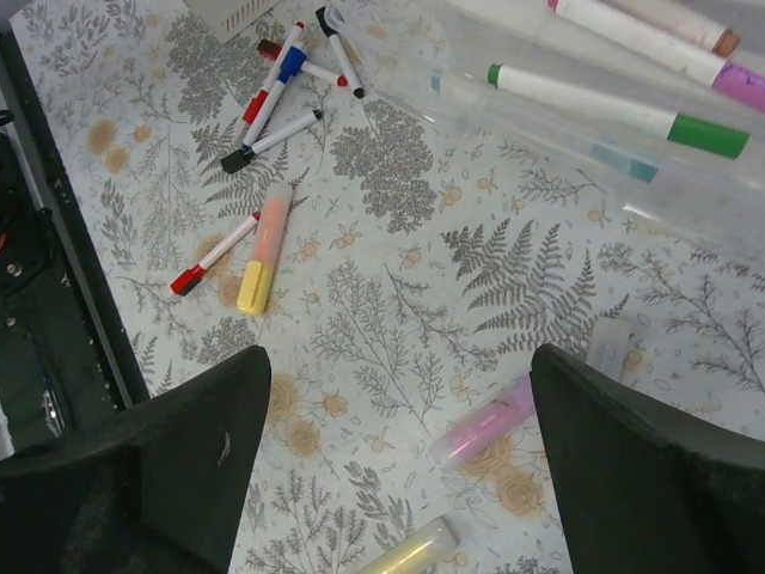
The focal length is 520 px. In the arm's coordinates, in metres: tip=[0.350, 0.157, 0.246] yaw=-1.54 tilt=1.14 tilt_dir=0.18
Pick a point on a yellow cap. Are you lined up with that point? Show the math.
Yellow cap: at (258, 274)
Going straight down, the gripper lands at: (502, 394)
Gap right in the picture ≈ -0.199 m
Gap up in the picture ≈ 0.101 m
Picture right, in the arm's axes = (cos(yaw), sin(yaw)) = (cos(-1.54), sin(-1.54)) = (0.031, -1.000)
Picture up, in the arm's axes = (-sin(yaw), cos(yaw)) = (1.000, 0.031)
Move = gap right · picture right + gap up · picture up = -0.199 · (0.031, -1.000) + 0.101 · (1.000, 0.031) = (0.095, 0.202) m
Target = tip + move = (0.350, 0.157) + (0.095, 0.202) = (0.445, 0.359) m
Length of the move = √(0.095² + 0.202²) = 0.223 m
Lined up (within 0.02 m)? 0.223 ≥ 0.02, so no
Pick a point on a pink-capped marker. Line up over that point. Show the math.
Pink-capped marker: at (745, 86)
Going straight down, the gripper lands at: (502, 394)
Gap right in the picture ≈ 0.129 m
Gap up in the picture ≈ 0.123 m
Picture right, in the arm's axes = (cos(yaw), sin(yaw)) = (cos(-1.54), sin(-1.54)) = (0.031, -1.000)
Picture up, in the arm's axes = (-sin(yaw), cos(yaw)) = (1.000, 0.031)
Move = gap right · picture right + gap up · picture up = 0.129 · (0.031, -1.000) + 0.123 · (1.000, 0.031) = (0.127, -0.125) m
Target = tip + move = (0.350, 0.157) + (0.127, -0.125) = (0.477, 0.032) m
Length of the move = √(0.127² + (-0.125)²) = 0.178 m
Already lined up (within 0.02 m)? 0.178 ≥ 0.02, so no
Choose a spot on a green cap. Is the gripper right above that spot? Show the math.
Green cap: at (698, 134)
Going straight down, the gripper lands at: (502, 394)
Gap right in the picture ≈ 0.108 m
Gap up in the picture ≈ 0.103 m
Picture right, in the arm's axes = (cos(yaw), sin(yaw)) = (cos(-1.54), sin(-1.54)) = (0.031, -1.000)
Picture up, in the arm's axes = (-sin(yaw), cos(yaw)) = (1.000, 0.031)
Move = gap right · picture right + gap up · picture up = 0.108 · (0.031, -1.000) + 0.103 · (1.000, 0.031) = (0.106, -0.105) m
Target = tip + move = (0.350, 0.157) + (0.106, -0.105) = (0.456, 0.052) m
Length of the move = √(0.106² + (-0.105)²) = 0.149 m
Lined up (within 0.02 m)? 0.149 ≥ 0.02, so no
